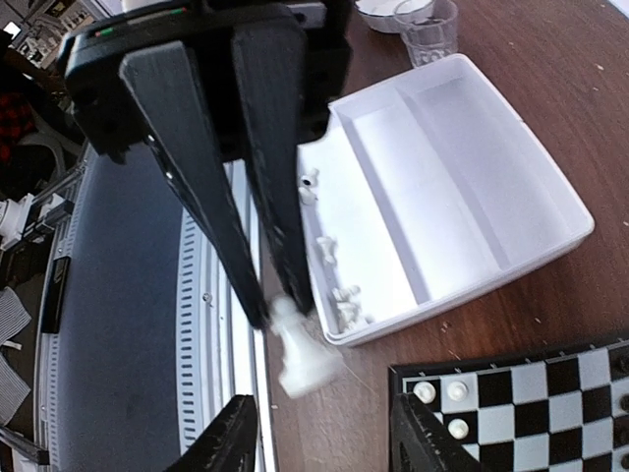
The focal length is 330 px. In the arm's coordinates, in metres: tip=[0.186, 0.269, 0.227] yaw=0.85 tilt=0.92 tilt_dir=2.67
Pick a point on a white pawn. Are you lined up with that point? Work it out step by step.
White pawn: at (311, 366)
Going straight down, the gripper lands at: (400, 393)
Error right in the picture ≈ 0.006 m, after correcting for the viewing angle (in raw pixels, the point is left of the landing spot)
Error up in the picture ≈ 0.012 m
Picture right, in the arm's axes = (cos(yaw), sin(yaw)) = (cos(0.85), sin(0.85)) = (0.660, 0.751)
Picture up, in the arm's axes = (-sin(yaw), cos(yaw)) = (-0.751, 0.660)
Move = error right * picture right + error up * picture up = 0.006 * (0.660, 0.751) + 0.012 * (-0.751, 0.660) = (-0.005, 0.012) m
Target = tip + move = (0.186, 0.269) + (-0.005, 0.012) = (0.181, 0.281) m
Distance to move = sqrt((-0.005)^2 + 0.012^2) = 0.013 m
Lined up (within 0.02 m)? 0.013 < 0.02, so yes
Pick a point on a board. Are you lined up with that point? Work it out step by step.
Board: at (546, 410)
Going straight down, the gripper lands at: (400, 393)
Error right in the picture ≈ 0.129 m
Error up in the picture ≈ -0.035 m
Picture right, in the arm's axes = (cos(yaw), sin(yaw)) = (cos(0.85), sin(0.85)) = (0.660, 0.751)
Picture up, in the arm's axes = (-sin(yaw), cos(yaw)) = (-0.751, 0.660)
Move = error right * picture right + error up * picture up = 0.129 * (0.660, 0.751) + (-0.035) * (-0.751, 0.660) = (0.111, 0.074) m
Target = tip + move = (0.186, 0.269) + (0.111, 0.074) = (0.297, 0.343) m
Distance to move = sqrt(0.111^2 + 0.074^2) = 0.133 m
Lined up (within 0.02 m)? 0.133 >= 0.02, so no
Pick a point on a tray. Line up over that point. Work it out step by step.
Tray: at (444, 202)
Going straight down, the gripper lands at: (400, 393)
Error right in the picture ≈ 0.066 m
Error up in the picture ≈ 0.184 m
Picture right, in the arm's axes = (cos(yaw), sin(yaw)) = (cos(0.85), sin(0.85)) = (0.660, 0.751)
Picture up, in the arm's axes = (-sin(yaw), cos(yaw)) = (-0.751, 0.660)
Move = error right * picture right + error up * picture up = 0.066 * (0.660, 0.751) + 0.184 * (-0.751, 0.660) = (-0.095, 0.171) m
Target = tip + move = (0.186, 0.269) + (-0.095, 0.171) = (0.091, 0.440) m
Distance to move = sqrt((-0.095)^2 + 0.171^2) = 0.196 m
Lined up already (within 0.02 m)? 0.196 >= 0.02, so no
